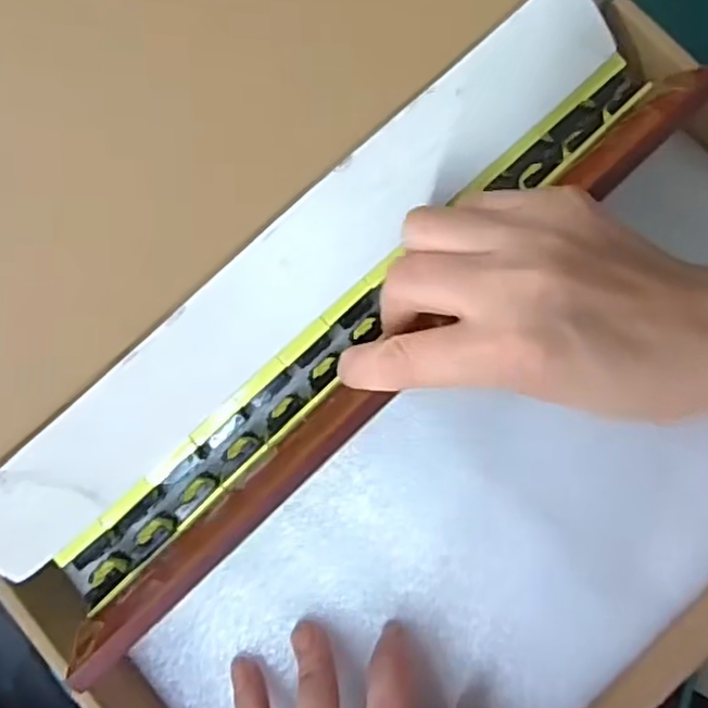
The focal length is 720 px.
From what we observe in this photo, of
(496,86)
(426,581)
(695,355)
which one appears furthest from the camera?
(426,581)

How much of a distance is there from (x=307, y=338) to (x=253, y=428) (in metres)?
0.047

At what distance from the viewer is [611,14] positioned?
294 mm

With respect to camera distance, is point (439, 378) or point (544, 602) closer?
point (439, 378)

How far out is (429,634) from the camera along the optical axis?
30.7 cm

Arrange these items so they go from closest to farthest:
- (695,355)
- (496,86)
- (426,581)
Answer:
(695,355) < (496,86) < (426,581)

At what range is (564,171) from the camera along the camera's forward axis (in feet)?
0.948

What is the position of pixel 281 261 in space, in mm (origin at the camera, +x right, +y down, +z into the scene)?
(-28, -37, 284)

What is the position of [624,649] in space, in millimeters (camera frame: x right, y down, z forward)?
(113, 121, 297)

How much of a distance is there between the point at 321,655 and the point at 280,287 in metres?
0.148

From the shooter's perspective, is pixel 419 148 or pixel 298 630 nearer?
pixel 419 148

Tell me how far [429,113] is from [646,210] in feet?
0.372

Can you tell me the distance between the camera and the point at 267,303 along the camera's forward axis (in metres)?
0.288

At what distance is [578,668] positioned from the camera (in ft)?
0.977

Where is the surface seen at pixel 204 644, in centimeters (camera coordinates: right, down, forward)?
(-6.2, 12.3, 31.8)

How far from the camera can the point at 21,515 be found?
289 mm

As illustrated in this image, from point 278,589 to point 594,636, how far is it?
0.441ft

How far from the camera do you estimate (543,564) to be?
0.301m

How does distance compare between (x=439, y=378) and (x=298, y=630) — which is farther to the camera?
(x=298, y=630)

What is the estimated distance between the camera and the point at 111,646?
0.266 meters

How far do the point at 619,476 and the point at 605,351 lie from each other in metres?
0.088

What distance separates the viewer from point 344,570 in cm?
31.6

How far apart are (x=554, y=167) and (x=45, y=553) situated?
0.850 ft
